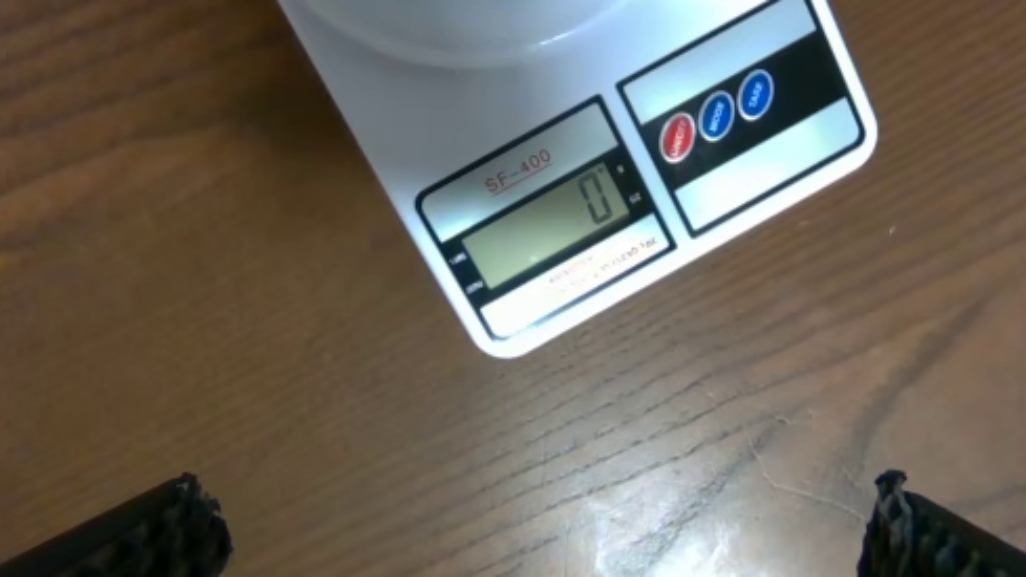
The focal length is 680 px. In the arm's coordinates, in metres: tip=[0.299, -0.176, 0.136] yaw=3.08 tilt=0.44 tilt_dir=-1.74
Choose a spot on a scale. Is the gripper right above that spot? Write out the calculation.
Scale: at (601, 99)
Where the gripper would land: (525, 374)
Error right in the image ≈ 0.022 m
Error up in the image ≈ 0.091 m
Image right, in the arm's axes = (cos(yaw), sin(yaw)) = (cos(3.08), sin(3.08)) = (-0.998, 0.062)
Image up, in the arm's axes = (-sin(yaw), cos(yaw)) = (-0.062, -0.998)
Move = error right × image right + error up × image up = 0.022 × (-0.998, 0.062) + 0.091 × (-0.062, -0.998) = (-0.028, -0.089) m
Target = tip + move = (0.299, -0.176) + (-0.028, -0.089) = (0.271, -0.265) m
Distance to move = √((-0.028)² + (-0.089)²) = 0.093 m
Lined up (within 0.02 m)? 0.093 ≥ 0.02, so no
